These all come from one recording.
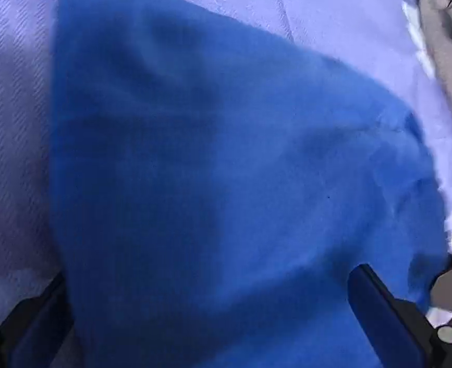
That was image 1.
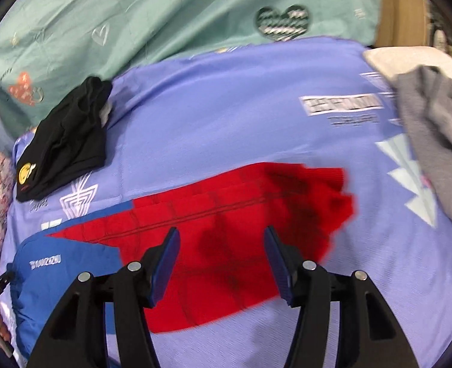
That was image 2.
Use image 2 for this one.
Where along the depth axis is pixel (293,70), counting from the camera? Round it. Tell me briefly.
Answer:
I'd estimate 26 centimetres.
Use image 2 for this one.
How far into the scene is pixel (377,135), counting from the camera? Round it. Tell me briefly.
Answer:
Estimated at 21 centimetres.
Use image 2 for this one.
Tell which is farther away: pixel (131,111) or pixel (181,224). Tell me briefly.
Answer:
It's pixel (131,111).
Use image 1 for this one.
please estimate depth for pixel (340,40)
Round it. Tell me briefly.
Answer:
25 centimetres.
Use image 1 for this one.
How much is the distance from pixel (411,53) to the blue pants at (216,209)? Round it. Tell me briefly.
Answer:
Estimated: 45 centimetres.
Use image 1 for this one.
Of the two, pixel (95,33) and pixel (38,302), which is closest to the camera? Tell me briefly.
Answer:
Pixel (38,302) is closest.
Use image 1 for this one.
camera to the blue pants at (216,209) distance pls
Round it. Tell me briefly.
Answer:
The camera is 10 centimetres from the blue pants at (216,209).
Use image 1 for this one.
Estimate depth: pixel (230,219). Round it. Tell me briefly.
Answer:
It's 11 centimetres away.
